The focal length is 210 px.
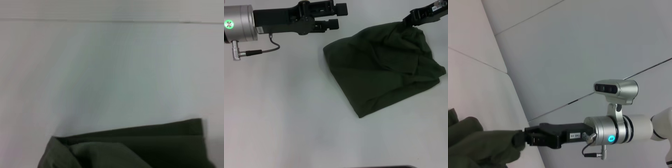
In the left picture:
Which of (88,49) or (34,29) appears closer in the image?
(88,49)

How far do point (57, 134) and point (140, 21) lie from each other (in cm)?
26.2

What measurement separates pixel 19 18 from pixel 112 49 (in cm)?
33.3

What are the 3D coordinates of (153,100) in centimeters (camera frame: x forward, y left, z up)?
(33.4, -6.3, -2.4)

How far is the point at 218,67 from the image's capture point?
1.038ft

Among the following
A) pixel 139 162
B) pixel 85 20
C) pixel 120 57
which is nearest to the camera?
pixel 139 162

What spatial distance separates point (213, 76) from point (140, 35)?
15.2cm

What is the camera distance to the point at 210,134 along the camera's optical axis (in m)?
0.277

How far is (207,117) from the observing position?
28.9 cm

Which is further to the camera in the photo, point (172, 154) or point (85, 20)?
point (85, 20)

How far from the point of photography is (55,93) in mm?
418

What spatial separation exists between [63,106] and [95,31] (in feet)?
0.561

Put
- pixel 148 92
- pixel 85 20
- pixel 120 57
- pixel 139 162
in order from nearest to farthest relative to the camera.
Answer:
pixel 139 162
pixel 148 92
pixel 120 57
pixel 85 20

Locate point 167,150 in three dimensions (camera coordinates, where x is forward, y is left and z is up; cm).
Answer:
(28.0, -7.1, -8.6)

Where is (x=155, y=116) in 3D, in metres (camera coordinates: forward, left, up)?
(0.319, -0.062, -0.048)

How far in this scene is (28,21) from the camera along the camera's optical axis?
0.563 meters

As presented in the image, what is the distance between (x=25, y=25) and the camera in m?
0.561

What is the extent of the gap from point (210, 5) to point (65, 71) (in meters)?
0.296

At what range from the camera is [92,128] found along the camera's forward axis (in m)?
0.349

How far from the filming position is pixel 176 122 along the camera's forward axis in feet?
0.976

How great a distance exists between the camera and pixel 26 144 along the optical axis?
1.240 ft

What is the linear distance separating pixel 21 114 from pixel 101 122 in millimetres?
174

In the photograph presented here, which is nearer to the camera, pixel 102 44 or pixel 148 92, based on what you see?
pixel 148 92
